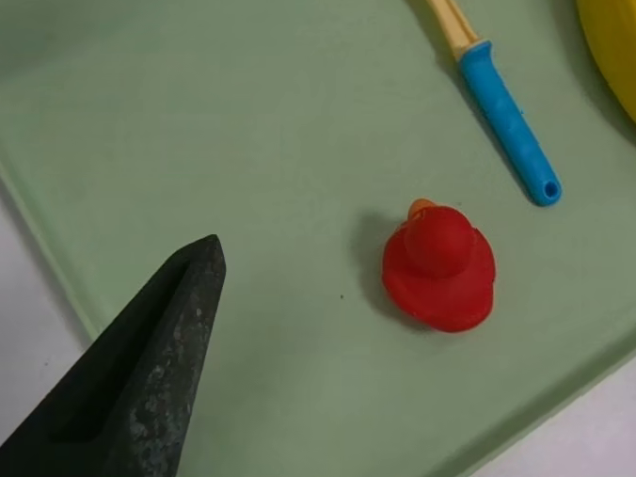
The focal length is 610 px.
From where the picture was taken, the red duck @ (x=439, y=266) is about 22.0cm away.
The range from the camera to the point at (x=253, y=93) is 26.7cm.
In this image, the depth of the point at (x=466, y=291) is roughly 23.0cm.
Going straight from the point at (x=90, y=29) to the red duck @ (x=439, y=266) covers 17.4cm.
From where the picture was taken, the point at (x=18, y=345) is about 23.8cm away.
